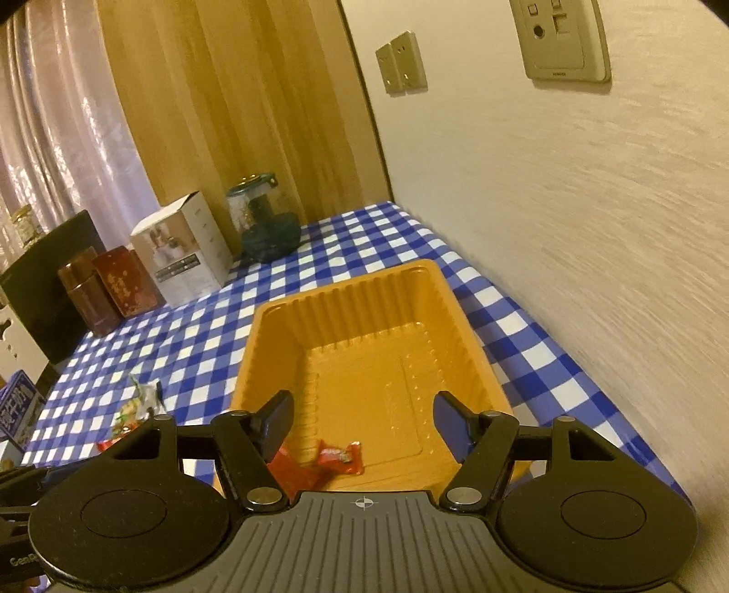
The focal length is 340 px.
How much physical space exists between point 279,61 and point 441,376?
665 mm

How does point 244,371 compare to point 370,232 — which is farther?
point 370,232

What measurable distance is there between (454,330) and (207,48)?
71.3 centimetres

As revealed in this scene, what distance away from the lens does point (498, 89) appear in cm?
24.5

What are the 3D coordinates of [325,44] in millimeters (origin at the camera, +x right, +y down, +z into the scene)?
(-74, -562, 540)

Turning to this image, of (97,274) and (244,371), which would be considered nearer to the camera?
(244,371)

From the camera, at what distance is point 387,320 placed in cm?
39.7

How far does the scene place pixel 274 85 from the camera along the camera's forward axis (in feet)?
1.86

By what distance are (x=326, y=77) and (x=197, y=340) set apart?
1.882 ft

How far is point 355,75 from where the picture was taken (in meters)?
0.59

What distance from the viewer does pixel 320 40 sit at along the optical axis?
0.53 m

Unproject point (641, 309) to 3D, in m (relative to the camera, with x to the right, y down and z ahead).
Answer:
(0.200, -0.004, 0.184)

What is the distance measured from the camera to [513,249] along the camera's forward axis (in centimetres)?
34.8

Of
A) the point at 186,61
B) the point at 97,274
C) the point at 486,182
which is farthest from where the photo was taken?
the point at 97,274

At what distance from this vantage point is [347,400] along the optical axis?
1.095 feet

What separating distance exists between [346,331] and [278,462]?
0.20m

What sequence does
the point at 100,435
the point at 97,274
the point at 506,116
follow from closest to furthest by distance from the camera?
the point at 506,116 < the point at 100,435 < the point at 97,274

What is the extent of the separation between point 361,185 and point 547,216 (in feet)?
1.77

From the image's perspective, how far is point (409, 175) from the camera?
59.5cm

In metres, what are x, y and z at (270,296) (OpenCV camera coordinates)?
(-0.151, -0.032, 0.551)

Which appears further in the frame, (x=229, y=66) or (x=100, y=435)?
(x=229, y=66)

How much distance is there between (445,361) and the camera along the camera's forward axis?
312 millimetres

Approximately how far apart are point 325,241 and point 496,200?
0.39 m
